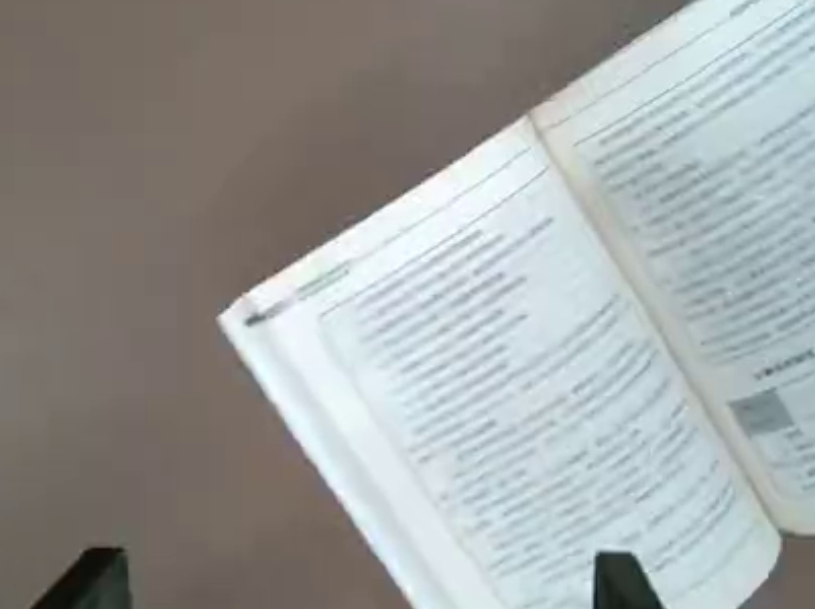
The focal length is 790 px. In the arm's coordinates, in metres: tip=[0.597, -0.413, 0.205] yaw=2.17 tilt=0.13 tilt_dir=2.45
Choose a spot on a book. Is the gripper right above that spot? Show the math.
Book: pixel (722, 307)
Spot straight below the gripper: (344, 385)
Offset right in the picture: about 0.167 m
Offset up in the picture: about 0.033 m
Picture right, in the arm's axes = (cos(yaw), sin(yaw)) = (cos(2.17), sin(2.17)) = (-0.564, 0.826)
Picture up, in the arm's axes = (-sin(yaw), cos(yaw)) = (-0.826, -0.564)
Move = offset right * picture right + offset up * picture up = 0.167 * (-0.564, 0.826) + 0.033 * (-0.826, -0.564) = (-0.121, 0.119) m
Target = tip + move = (0.597, -0.413) + (-0.121, 0.119) = (0.476, -0.294) m
Distance to move = sqrt((-0.121)^2 + 0.119^2) = 0.170 m
Lined up (within 0.02 m)? 0.170 >= 0.02, so no
